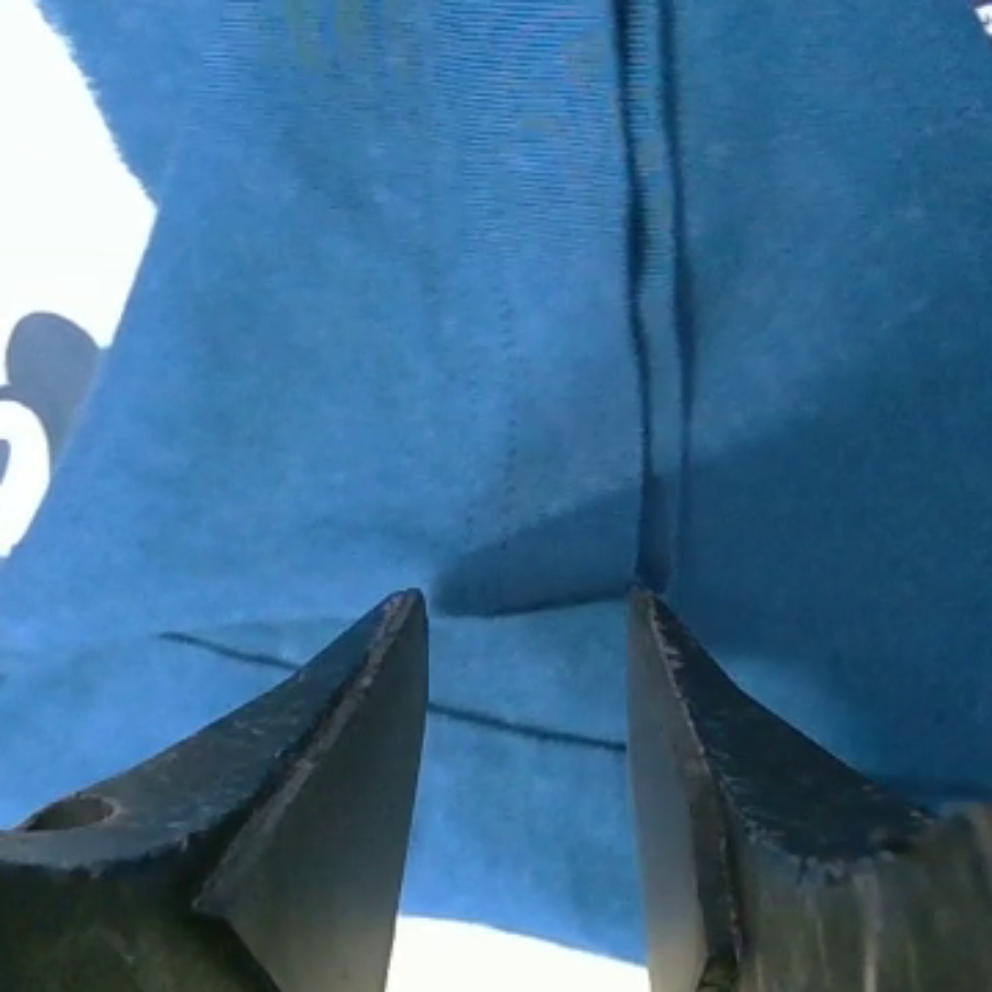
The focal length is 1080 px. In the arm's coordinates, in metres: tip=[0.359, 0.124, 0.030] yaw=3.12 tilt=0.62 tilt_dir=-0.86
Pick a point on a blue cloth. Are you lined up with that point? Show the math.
Blue cloth: pixel (627, 232)
Where the gripper would land if it went straight down: (555, 588)
Offset right in the picture ≈ 0.009 m
Offset up in the picture ≈ 0.052 m
Picture right, in the arm's axes = (cos(yaw), sin(yaw)) = (cos(3.12), sin(3.12)) = (-1.000, 0.022)
Picture up, in the arm's axes = (-sin(yaw), cos(yaw)) = (-0.022, -1.000)
Move = offset right * picture right + offset up * picture up = 0.009 * (-1.000, 0.022) + 0.052 * (-0.022, -1.000) = (-0.010, -0.052) m
Goal = tip + move = (0.359, 0.124) + (-0.010, -0.052) = (0.349, 0.072) m
Distance to move = sqrt((-0.010)^2 + (-0.052)^2) = 0.053 m
Lined up (within 0.02 m)? 0.053 >= 0.02, so no
